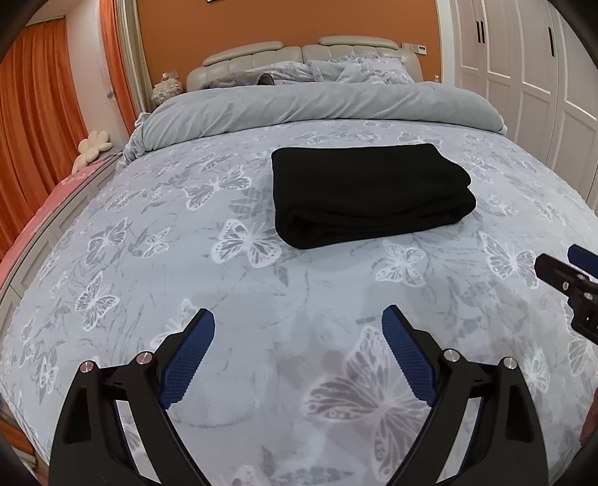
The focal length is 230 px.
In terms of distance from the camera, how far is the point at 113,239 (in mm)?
369

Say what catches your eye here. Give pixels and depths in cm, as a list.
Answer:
- butterfly-print bedspread [147,263]: 30.2 cm
- black pants [368,194]: 27.3 cm
- padded headboard [306,55]: 131.2 cm
- rolled grey duvet [317,106]: 75.3 cm

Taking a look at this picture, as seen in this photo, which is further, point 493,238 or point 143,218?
point 143,218

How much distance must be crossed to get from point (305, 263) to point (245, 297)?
7.9cm

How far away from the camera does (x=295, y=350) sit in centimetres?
19.2

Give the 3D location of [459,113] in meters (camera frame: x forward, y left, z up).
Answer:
(0.656, -0.644, 0.518)

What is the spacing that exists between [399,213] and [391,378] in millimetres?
189

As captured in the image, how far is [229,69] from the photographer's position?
132.2 centimetres

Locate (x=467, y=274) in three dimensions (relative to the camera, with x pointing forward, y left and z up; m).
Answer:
(0.220, -0.197, -0.037)

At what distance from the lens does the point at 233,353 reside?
0.195 metres

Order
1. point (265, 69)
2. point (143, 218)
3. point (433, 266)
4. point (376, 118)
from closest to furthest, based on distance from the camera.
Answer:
point (433, 266), point (143, 218), point (376, 118), point (265, 69)

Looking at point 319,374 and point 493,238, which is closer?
point 319,374

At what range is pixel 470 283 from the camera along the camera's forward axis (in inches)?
8.28

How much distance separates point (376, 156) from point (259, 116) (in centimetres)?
63.0

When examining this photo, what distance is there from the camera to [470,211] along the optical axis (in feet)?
0.891

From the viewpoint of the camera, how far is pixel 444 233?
274mm

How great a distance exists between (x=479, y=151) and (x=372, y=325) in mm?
649

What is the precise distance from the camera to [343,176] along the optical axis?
0.300 metres
